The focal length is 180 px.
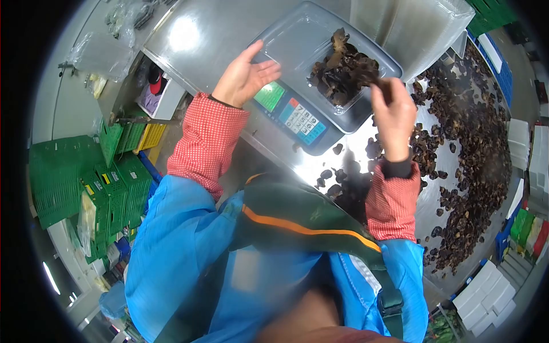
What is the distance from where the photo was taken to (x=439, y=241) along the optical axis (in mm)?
502

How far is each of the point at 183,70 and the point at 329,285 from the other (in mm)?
723

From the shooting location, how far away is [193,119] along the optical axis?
228 mm

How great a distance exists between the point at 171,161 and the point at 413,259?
0.465 metres

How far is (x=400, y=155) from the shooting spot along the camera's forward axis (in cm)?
24.6

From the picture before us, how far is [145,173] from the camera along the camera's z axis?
1120 mm

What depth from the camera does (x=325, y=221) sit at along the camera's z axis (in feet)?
0.824

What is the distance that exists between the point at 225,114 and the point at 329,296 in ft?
0.889

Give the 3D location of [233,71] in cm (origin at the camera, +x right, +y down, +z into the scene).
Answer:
(-9.6, -15.8, 23.6)

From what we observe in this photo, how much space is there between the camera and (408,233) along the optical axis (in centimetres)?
27.2

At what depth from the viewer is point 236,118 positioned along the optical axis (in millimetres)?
259

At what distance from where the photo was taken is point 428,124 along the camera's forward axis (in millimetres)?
449

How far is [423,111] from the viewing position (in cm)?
44.3

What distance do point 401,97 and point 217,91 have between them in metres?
0.281

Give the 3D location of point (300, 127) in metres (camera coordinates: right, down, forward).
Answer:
(0.018, -0.108, 0.438)

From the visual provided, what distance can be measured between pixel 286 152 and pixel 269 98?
165mm

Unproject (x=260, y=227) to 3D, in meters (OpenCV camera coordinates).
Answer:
(-0.043, 0.073, 0.212)
